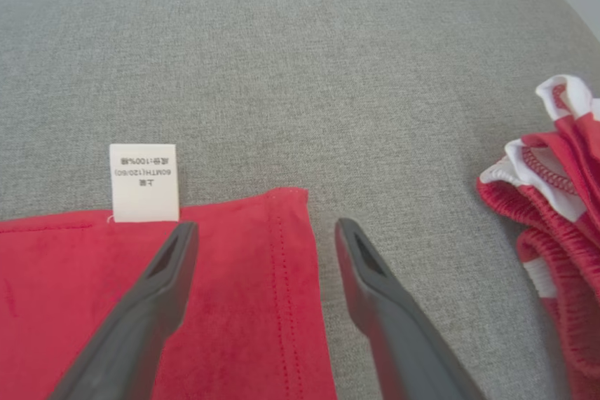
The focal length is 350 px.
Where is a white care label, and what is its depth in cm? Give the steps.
Location: (142, 162)
Endpoints: (142, 144), (145, 221)
Span in pixels = sqrt((145 - 142)^2 + (221 - 144)^2) = 77 px
Actual span ≈ 3.2 cm
Distance = focal length * actual span / span in pixels = 350 * 3.2 / 77 = 14.5 cm
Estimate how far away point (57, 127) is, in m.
0.178
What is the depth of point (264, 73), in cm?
19.9
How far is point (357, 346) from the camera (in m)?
0.140
